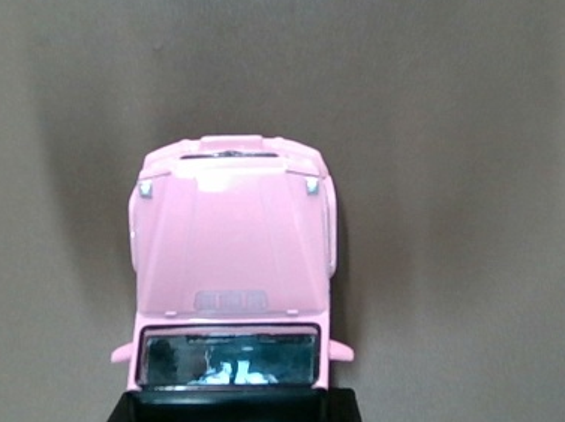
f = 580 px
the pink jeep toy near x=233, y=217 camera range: 128 mm
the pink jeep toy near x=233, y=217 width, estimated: 45 mm
